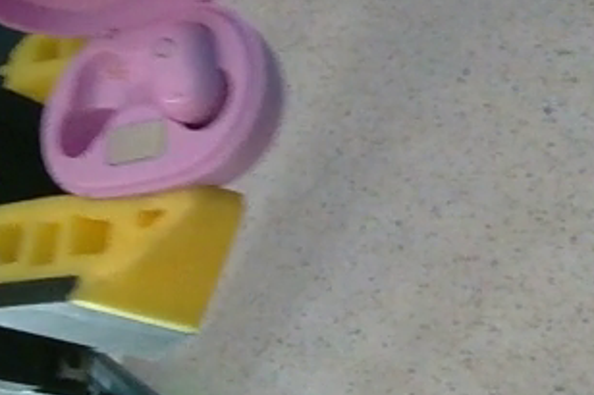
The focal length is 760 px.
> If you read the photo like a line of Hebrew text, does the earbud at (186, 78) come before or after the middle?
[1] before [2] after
2
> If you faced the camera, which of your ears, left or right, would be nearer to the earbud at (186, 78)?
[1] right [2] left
1
